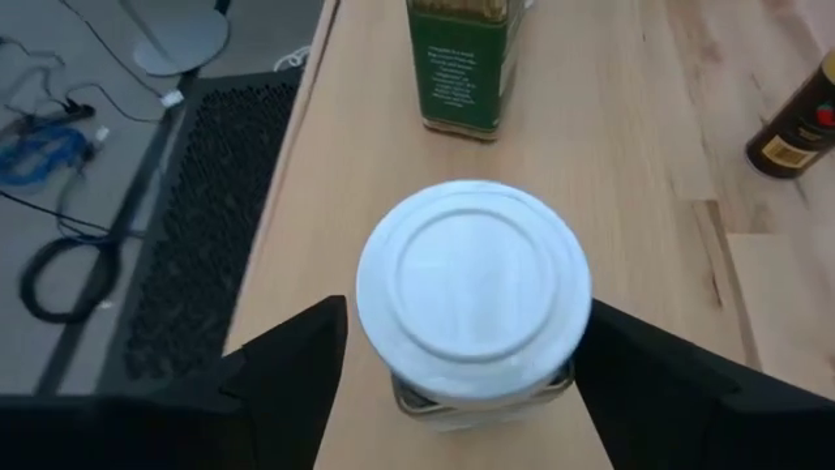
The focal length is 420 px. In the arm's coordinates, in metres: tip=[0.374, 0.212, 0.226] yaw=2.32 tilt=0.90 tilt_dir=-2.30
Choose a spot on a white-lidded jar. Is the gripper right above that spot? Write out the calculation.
White-lidded jar: pixel (472, 287)
Going straight down, the gripper lands at: (460, 313)
Offset right in the picture ≈ 0.004 m
Offset up in the picture ≈ -0.005 m (measured parallel to the ground, though from here the point appears above the landing spot)
Picture right, in the arm's axes = (cos(yaw), sin(yaw)) = (cos(2.32), sin(2.32)) = (-0.681, 0.732)
Picture up, in the arm's axes = (-sin(yaw), cos(yaw)) = (-0.732, -0.681)
Move = offset right × picture right + offset up × picture up = 0.004 × (-0.681, 0.732) + (-0.005) × (-0.732, -0.681) = (0.001, 0.006) m
New position = tip + move = (0.374, 0.212) + (0.001, 0.006) = (0.375, 0.218) m
Length of the move = √(0.001² + 0.006²) = 0.006 m
Lined up (within 0.02 m)? 0.006 < 0.02, so yes
